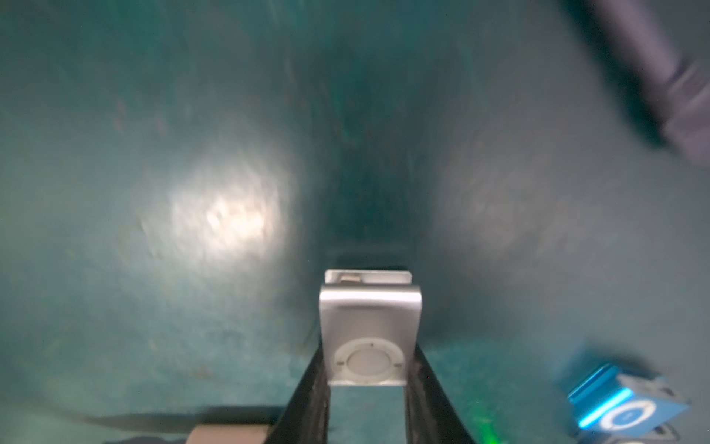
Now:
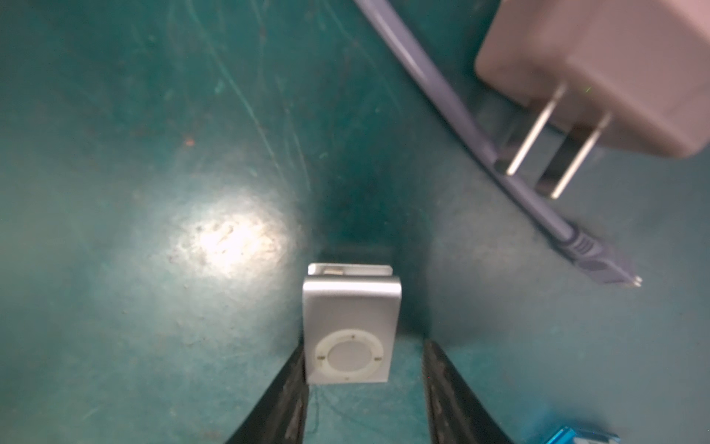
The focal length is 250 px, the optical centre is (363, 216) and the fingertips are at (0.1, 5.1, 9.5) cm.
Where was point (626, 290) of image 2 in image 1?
out of view
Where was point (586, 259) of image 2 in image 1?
[686, 116]
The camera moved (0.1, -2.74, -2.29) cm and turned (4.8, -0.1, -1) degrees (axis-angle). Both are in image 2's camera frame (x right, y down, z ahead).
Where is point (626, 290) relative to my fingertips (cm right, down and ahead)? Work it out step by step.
Match in image 1: out of view, so can't triangulate
Depth ≈ 9.1 cm
Right of the camera ≈ 9.6 cm
Down from the camera ≈ 2.5 cm
From the fingertips = (right, down, depth) - fingertips = (9.6, 2.5, 9.1) - (0.1, 5.1, 9.5) = (9.5, -2.6, -0.4) cm
Would closing now pinch that exact spot? no
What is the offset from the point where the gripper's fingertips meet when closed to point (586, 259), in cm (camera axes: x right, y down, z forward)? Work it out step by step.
Match in image 1: (686, 116)
Lens distortion: small
With the camera's turn undone = (686, 116) rotated by (-4.8, 0.1, 1) degrees = (679, 145)
Shift in y = 145 - 259 = -114 px
Pixels from centre = 145 - 216 = -71 px
Depth = (focal length × move down - pixels from centre × move ahead) / shift = (250 × (-2.74) - (-71) × (-2.29)) / (-114) = (-685 - 162.59) / (-114) = -847.59 / (-114) = 7.4 cm
Right of the camera = (x - centre x) × depth / focal length = (586 - 363) × 7.4 / 250 = 6.6 cm
Down from the camera = (y - centre y) × depth / focal length = (259 - 216) × 7.4 / 250 = 1.3 cm
From the fingertips = (right, down, depth) - fingertips = (6.6, 1.3, 7.4) - (0.1, 5.1, 9.5) = (6.5, -3.8, -2.1) cm
Would closing now pinch that exact spot? no
